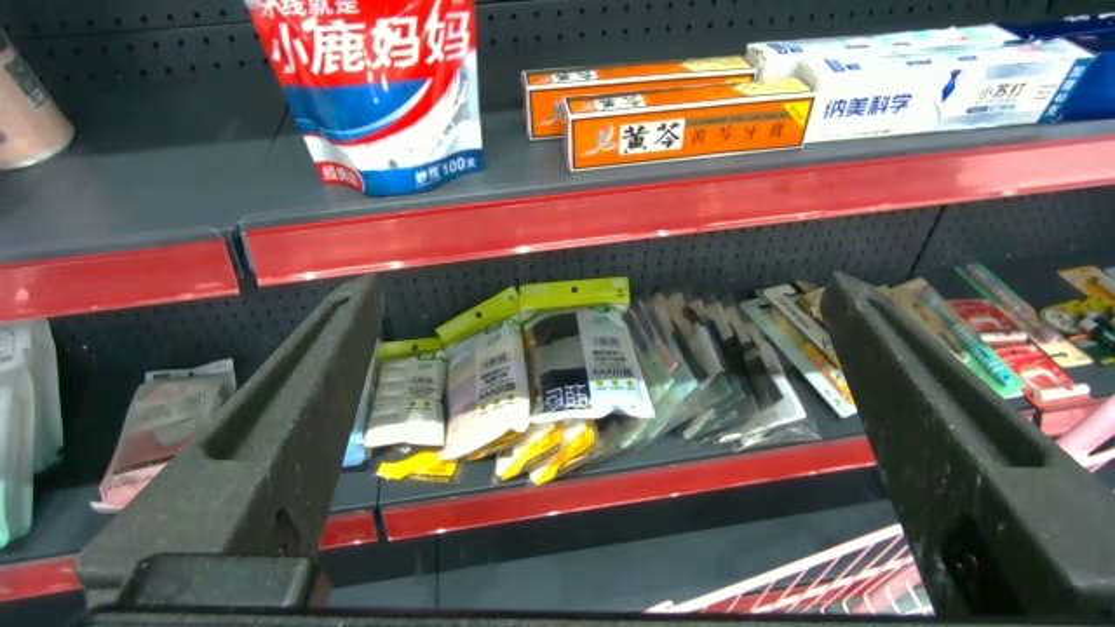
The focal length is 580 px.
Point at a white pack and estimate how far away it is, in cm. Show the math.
Location: (408, 417)
Opposite edges: (375, 392), (443, 392)
Apparent size = 443 - 375 = 68 px
Physical size ≈ 8.7 cm
Distance from the camera = focal length * physical size / apparent size = 580 * 8.7 / 68 = 74.2 cm
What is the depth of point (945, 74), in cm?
42.1
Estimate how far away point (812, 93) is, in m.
0.408
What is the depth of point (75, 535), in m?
0.673
